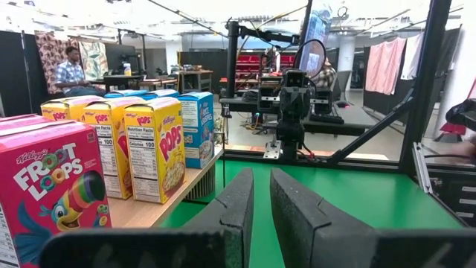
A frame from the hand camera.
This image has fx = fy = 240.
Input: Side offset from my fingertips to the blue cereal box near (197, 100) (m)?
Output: left by 0.076 m
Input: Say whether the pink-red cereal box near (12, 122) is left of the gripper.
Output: yes
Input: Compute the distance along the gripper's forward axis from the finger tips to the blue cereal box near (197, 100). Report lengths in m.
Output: 0.264 m
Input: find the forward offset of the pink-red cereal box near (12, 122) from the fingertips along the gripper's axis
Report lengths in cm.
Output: 9.1 cm
